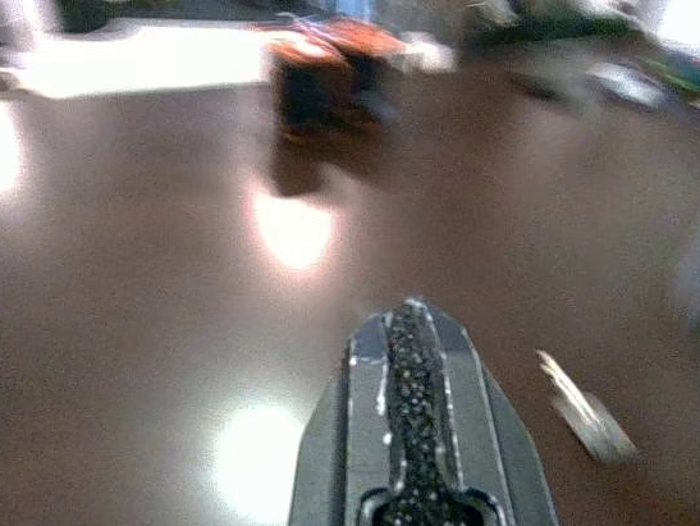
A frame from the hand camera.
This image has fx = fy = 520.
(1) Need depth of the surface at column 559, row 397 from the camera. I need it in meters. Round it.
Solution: It's about 0.28 metres away.
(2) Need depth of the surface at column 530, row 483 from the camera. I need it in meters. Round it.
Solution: It's about 0.07 metres away.
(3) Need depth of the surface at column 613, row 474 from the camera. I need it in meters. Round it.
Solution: It's about 0.25 metres away.
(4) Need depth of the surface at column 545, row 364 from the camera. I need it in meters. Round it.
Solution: It's about 0.30 metres away.
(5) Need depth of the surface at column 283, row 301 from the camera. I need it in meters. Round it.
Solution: It's about 0.34 metres away.
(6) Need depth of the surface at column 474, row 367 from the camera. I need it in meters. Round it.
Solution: It's about 0.08 metres away.
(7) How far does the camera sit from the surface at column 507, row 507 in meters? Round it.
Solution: About 0.06 metres from the camera.
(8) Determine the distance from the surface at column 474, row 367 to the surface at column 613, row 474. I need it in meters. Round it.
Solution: I get 0.21 metres.
